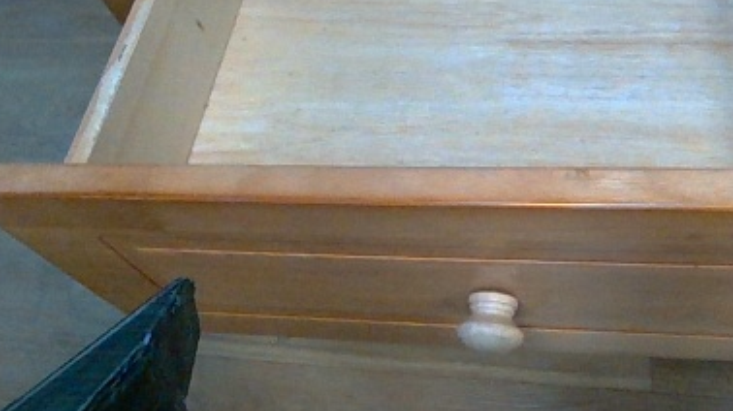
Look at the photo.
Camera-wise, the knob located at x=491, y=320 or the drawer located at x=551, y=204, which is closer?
drawer
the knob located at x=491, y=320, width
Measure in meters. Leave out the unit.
0.019
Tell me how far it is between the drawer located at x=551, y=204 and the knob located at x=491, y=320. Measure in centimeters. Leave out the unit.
7.3
